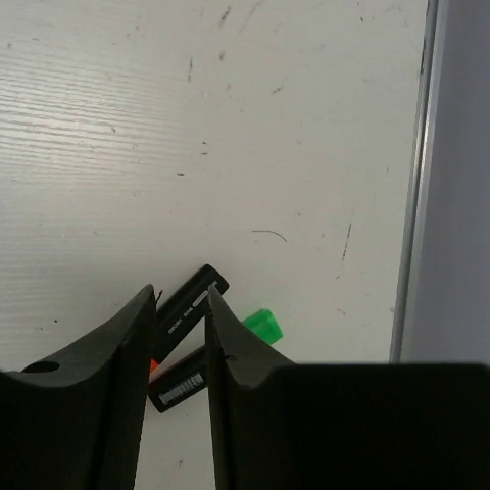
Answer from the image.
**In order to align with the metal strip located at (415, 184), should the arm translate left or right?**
Right, that's it.

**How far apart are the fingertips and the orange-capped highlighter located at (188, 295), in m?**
The fingertips are 0.12 m from the orange-capped highlighter located at (188, 295).

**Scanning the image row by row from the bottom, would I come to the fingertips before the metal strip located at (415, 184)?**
Yes.

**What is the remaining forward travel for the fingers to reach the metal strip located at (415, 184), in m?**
0.17 m along the approach axis.

